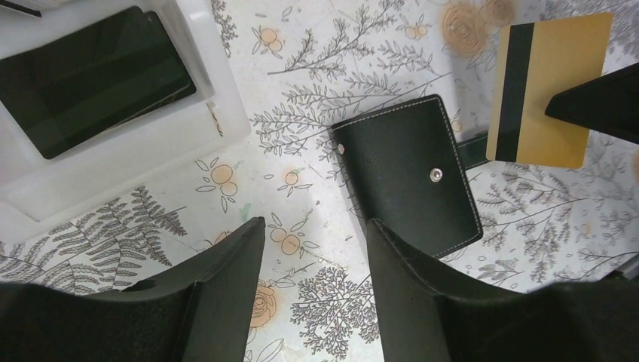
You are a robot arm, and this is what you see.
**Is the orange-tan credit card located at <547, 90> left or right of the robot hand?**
Right

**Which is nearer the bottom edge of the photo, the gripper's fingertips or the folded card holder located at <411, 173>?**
The gripper's fingertips

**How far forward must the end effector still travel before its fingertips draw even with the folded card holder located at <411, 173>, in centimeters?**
5.8 centimeters

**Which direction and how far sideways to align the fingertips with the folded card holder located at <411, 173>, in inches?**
Right 2.4 inches

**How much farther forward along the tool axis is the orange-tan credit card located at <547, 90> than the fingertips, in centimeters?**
8.4 centimeters

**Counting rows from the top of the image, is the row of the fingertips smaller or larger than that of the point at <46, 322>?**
Smaller

